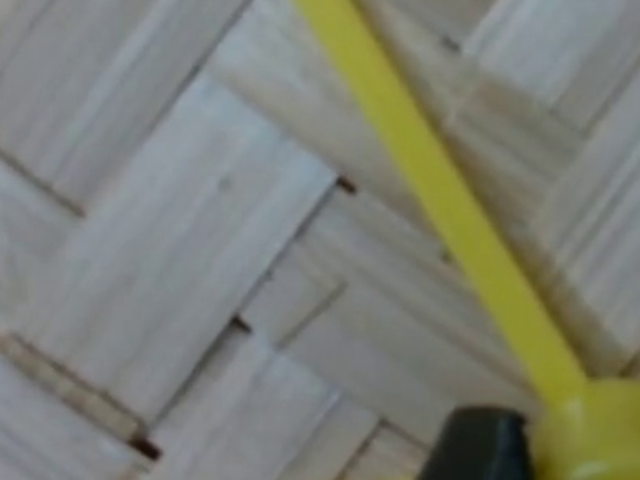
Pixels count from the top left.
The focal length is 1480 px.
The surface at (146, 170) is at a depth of 121 millimeters.
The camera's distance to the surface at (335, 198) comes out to 118 millimeters.
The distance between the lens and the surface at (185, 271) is 121 millimeters.
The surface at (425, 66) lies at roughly 115 millimeters from the camera.
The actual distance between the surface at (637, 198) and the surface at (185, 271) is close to 36 millimeters.
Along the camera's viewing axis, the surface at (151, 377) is 124 millimeters out.
